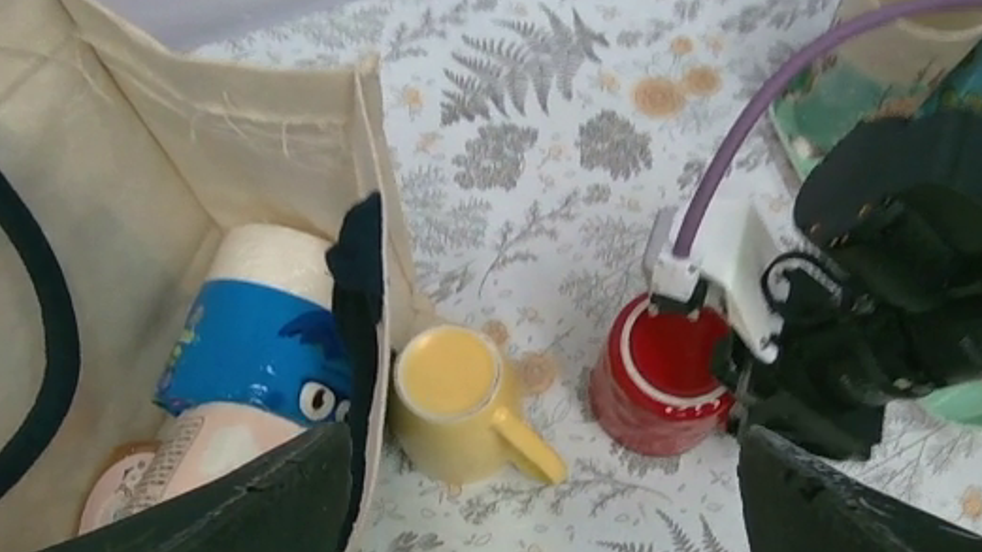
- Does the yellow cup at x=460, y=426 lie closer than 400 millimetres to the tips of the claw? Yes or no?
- yes
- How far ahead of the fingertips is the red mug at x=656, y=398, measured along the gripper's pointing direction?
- approx. 0.159 metres
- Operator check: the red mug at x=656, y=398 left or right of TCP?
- right
